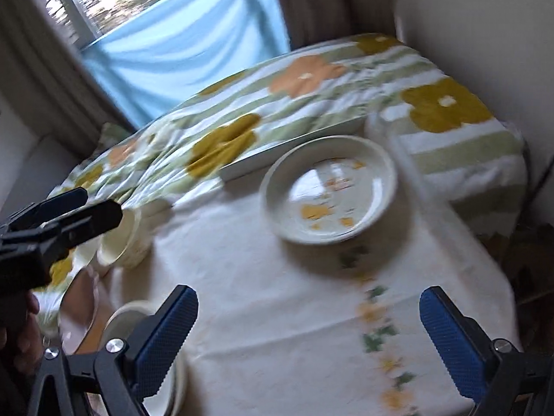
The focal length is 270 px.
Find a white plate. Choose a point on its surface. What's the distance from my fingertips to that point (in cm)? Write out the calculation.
Where the fingertips would meet: pixel (307, 285), depth ≈ 12.9 cm
White plate: pixel (326, 190), depth ≈ 34.2 cm
Ahead = object depth - fingertip depth = 34.2 - 12.9 = 21.3 cm
Right of the fingertips ≈ 2.6 cm
Down from the fingertips ≈ -6.5 cm
Straight-line distance = sqrt(ahead^2 + right^2 + down^2) = sqrt(21.3^2 + 2.6^2 + (-6.5)^2) = 22.4 cm
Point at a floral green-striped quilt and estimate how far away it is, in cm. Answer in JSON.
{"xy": [295, 93], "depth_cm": 84.0}
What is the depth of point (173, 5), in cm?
92.8
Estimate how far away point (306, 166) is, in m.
0.374
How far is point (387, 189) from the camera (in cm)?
29.3
